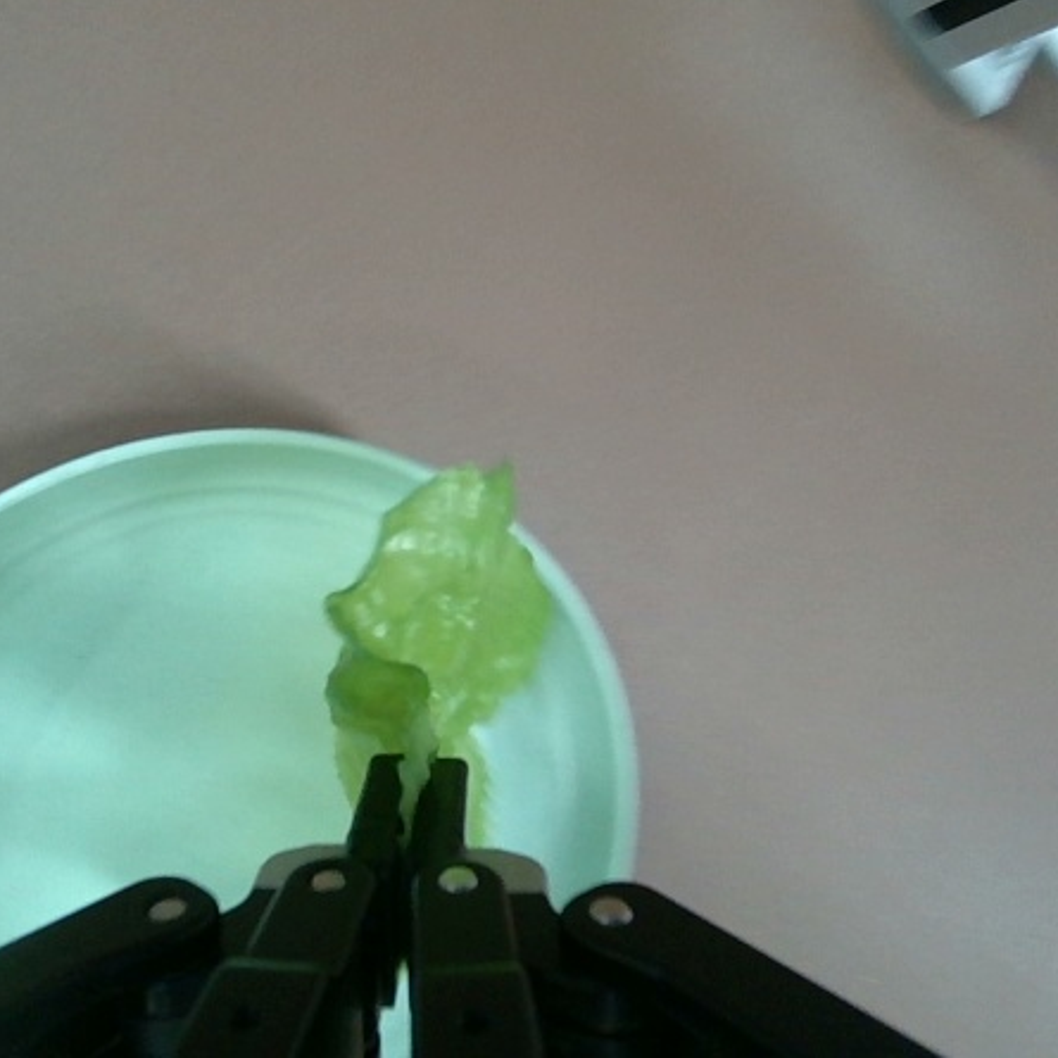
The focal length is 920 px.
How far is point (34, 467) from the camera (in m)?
0.206
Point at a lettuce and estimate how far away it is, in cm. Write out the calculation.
Pixel: (438, 621)
Opposite edges: (395, 753), (482, 469)
Apparent size = sqrt((482 - 395)**2 + (753 - 469)**2) = 297 px
Actual size ~ 5.2 cm
Distance from the camera = focal length * actual size / apparent size = 920 * 5.2 / 297 = 16.1 cm
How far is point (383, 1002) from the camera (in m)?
0.125
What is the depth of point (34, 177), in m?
0.201
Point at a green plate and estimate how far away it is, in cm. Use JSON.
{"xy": [13, 704], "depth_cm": 19.8}
